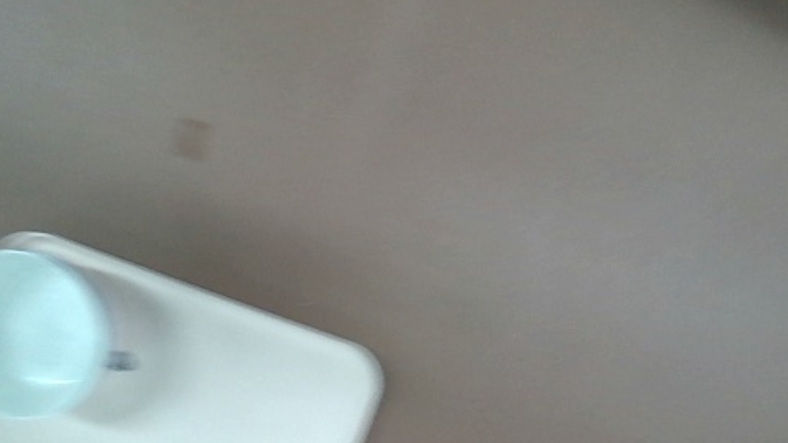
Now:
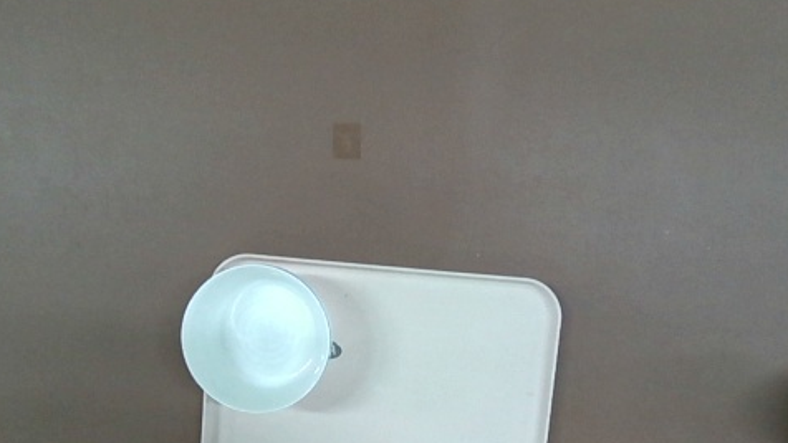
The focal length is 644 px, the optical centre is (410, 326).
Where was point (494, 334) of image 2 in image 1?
[302, 393]
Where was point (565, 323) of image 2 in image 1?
[384, 401]
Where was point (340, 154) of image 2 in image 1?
[181, 150]
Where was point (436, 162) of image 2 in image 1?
[286, 190]
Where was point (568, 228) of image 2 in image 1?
[412, 302]
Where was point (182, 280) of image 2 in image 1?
out of view
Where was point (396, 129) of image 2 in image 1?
[251, 141]
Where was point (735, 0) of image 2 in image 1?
[653, 110]
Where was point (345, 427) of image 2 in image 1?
out of view
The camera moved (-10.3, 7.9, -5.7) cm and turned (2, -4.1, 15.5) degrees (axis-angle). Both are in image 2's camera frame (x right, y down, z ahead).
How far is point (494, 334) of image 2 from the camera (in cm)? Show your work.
In image 1: (302, 393)
Lens distortion: small
With the camera's turn undone = (302, 393) rotated by (-2, 4.1, -15.5) degrees = (373, 435)
Disparity in x = 373 - 494 = -121 px
Pixels from centre = 373 - 410 = -37 px
Depth = (focal length × move right - pixels from centre × move ahead) / disparity = (644 × (-10.3) - (-37) × (-5.7)) / (-121) = (-6633.2 - 210.9) / (-121) = -6844.1 / (-121) = 56.6 cm
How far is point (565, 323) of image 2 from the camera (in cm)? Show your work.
In image 1: (384, 401)
Lens distortion: small
With the camera's turn undone = (384, 401) rotated by (-2, 4.1, -15.5) degrees = (454, 422)
Disparity in x = 454 - 565 = -111 px
Pixels from centre = 454 - 410 = 44 px
Depth = (focal length × move right - pixels from centre × move ahead) / disparity = (644 × (-10.3) - 44 × (-5.7)) / (-111) = (-6633.2 - (-250.8)) / (-111) = -6382.4 / (-111) = 57.5 cm
